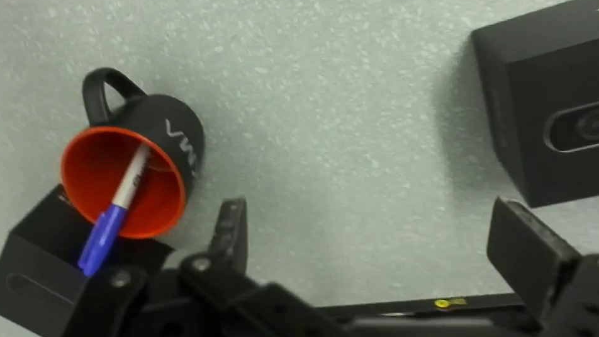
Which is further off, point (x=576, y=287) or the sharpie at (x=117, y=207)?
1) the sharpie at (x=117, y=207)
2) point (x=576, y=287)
1
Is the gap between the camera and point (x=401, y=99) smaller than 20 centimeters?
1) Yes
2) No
2
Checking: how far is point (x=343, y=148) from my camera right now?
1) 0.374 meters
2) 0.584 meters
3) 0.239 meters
1
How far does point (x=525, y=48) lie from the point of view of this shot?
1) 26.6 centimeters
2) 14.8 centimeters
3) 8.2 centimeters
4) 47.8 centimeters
1
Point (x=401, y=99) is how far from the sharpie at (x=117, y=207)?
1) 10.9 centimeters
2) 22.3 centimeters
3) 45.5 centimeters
2
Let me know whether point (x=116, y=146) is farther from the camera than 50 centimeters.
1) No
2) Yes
1
